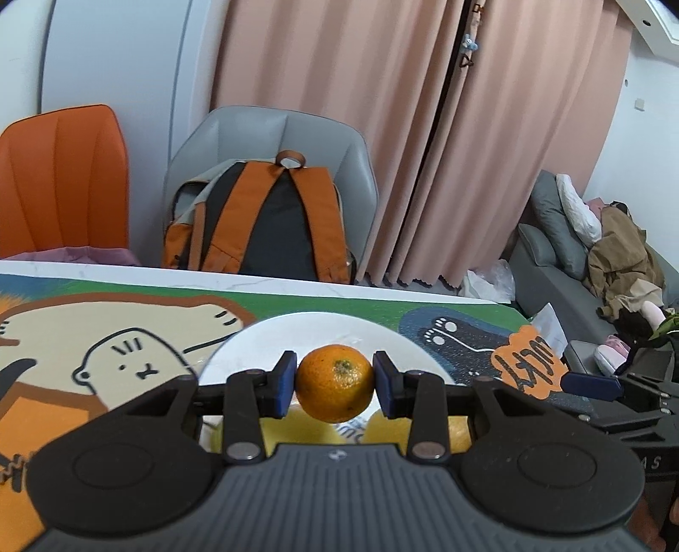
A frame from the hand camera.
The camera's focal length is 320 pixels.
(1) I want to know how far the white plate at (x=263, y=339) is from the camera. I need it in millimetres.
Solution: It's 249 millimetres away.
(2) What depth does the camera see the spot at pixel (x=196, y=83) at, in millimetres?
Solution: I'd say 700 millimetres.
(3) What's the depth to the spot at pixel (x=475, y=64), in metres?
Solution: Roughly 1.100 metres.
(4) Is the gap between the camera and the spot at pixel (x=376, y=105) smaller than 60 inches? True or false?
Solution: true
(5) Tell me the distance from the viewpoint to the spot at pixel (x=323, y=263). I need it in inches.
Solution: It's 23.0 inches away.
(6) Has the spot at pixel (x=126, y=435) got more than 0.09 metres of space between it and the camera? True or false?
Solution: false
